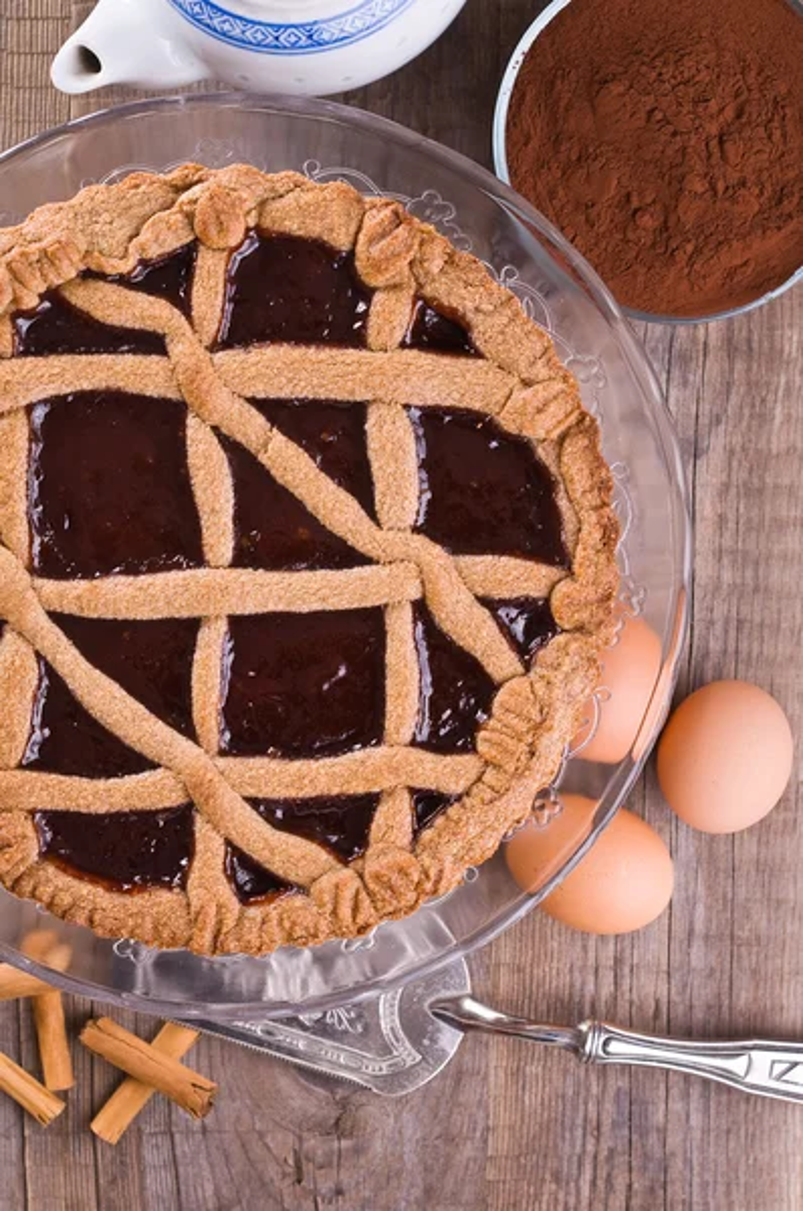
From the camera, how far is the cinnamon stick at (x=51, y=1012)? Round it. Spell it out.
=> seventy-three centimetres
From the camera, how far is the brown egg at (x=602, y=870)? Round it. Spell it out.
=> seventy-one centimetres
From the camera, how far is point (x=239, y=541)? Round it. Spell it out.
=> sixty-three centimetres
